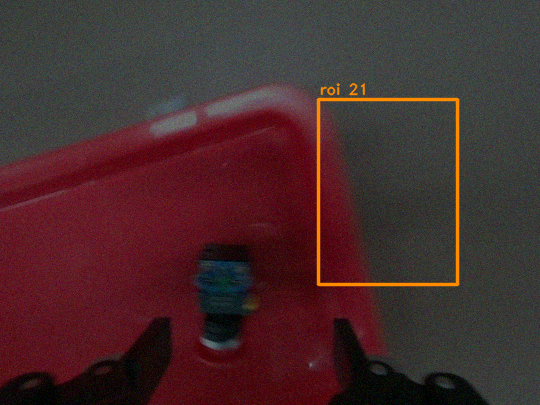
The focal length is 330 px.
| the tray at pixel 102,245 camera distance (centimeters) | 23 |
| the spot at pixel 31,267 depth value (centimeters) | 23 |
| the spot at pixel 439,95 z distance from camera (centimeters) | 22 |
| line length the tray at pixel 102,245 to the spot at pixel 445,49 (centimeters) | 27 |
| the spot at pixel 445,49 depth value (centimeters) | 21 |
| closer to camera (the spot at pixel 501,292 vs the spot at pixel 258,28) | spot at pixel 258,28 |
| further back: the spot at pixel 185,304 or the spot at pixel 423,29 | spot at pixel 185,304 |
